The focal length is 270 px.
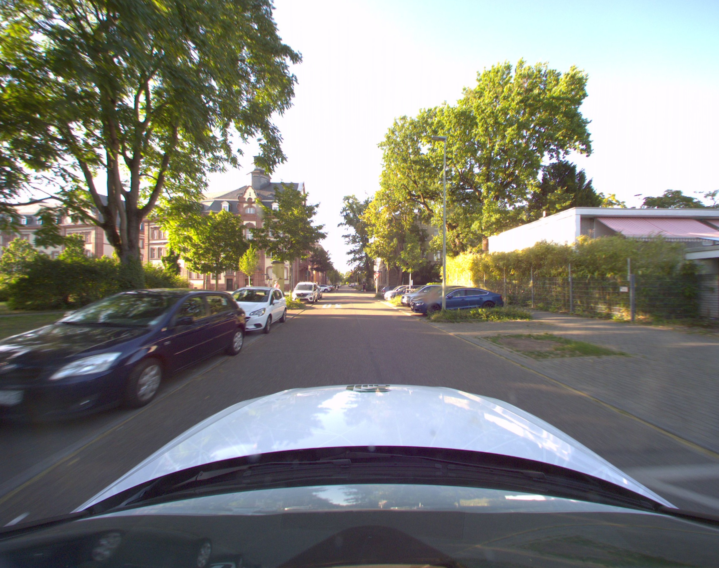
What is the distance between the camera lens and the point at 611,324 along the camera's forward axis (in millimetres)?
9316

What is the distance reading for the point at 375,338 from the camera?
25.3 ft

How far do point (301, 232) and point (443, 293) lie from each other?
37.3 ft

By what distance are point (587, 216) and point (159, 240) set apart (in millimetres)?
69976

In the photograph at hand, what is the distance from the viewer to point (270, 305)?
926 cm

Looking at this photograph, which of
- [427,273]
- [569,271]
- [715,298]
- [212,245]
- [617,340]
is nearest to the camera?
[617,340]

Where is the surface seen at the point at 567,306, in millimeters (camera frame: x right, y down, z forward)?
(9611, 1145, 12758)

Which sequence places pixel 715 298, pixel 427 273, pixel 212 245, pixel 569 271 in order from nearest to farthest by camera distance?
pixel 715 298, pixel 569 271, pixel 212 245, pixel 427 273

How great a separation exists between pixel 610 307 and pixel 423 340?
8.91 meters

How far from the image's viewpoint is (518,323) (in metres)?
10.1

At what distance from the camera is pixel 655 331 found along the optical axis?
8.10 meters

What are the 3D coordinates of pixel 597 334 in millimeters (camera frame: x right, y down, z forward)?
(6862, 1504, 7923)

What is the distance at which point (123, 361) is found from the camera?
10.3ft

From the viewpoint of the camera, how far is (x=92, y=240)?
61.7 metres

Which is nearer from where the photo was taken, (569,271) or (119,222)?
(569,271)

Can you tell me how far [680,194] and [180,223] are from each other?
52196mm

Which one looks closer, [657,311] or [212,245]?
[657,311]

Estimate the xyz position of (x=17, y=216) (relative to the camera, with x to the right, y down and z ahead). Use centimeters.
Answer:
(-1703, -321, 1320)

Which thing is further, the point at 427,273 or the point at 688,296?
the point at 427,273

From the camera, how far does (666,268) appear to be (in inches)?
413

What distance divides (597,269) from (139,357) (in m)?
14.9

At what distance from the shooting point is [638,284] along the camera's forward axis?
9857mm

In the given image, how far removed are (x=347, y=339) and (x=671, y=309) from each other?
41.2 feet
